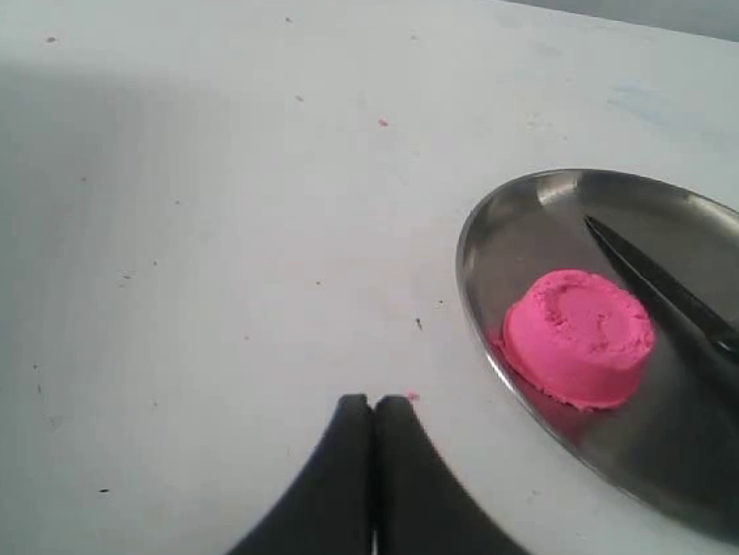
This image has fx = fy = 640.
To bring the steel plate @ <498, 221> to the middle of the view, should the image content be dragged left or right?
left

Compared with the left side of the image, does the right side show less or more of the pink dough?
more

Were the pink dough exchanged with an item placed at the very middle of the picture, in which direction, left or right, would the item be carried?
right

